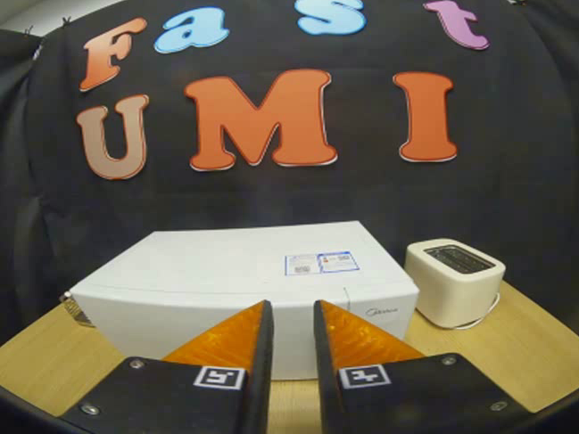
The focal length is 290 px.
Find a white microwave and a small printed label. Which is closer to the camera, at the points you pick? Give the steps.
White microwave: at (241, 282), depth ≈ 33.9 cm
Small printed label: at (326, 261), depth ≈ 38.2 cm
Comparison: 33.9 < 38.2
Closer: white microwave
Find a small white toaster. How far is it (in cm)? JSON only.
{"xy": [455, 282], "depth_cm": 42.3}
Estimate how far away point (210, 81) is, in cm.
71.9
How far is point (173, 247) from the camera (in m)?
0.49
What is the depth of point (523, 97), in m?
0.65
